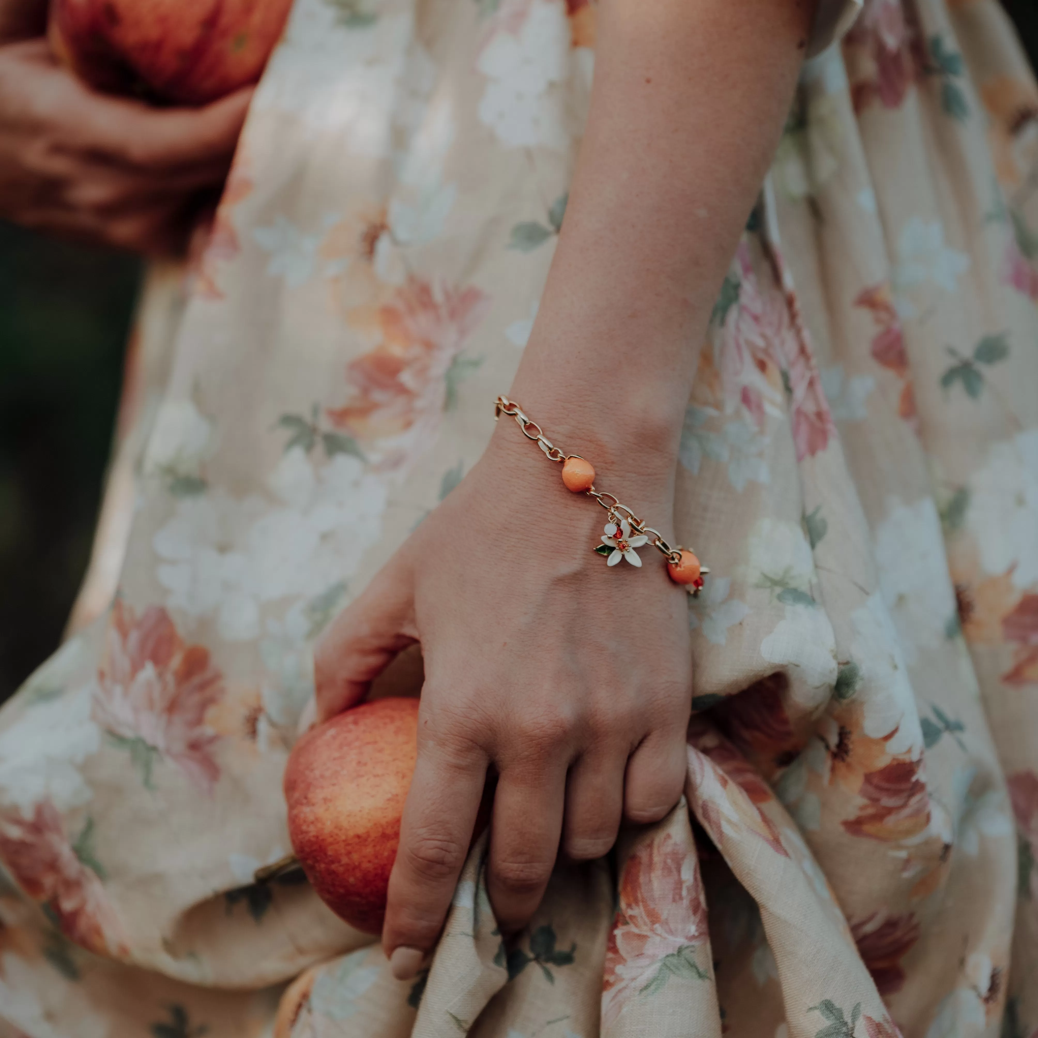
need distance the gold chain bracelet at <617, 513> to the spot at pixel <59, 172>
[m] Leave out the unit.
0.267
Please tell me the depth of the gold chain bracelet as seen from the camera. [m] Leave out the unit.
0.354
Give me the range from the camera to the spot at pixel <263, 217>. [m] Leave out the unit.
0.435
